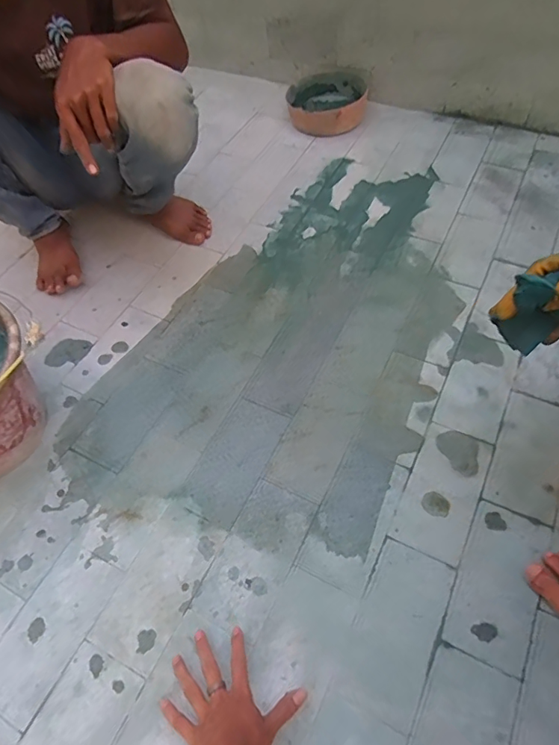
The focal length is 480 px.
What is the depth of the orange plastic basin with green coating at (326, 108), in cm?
124.2
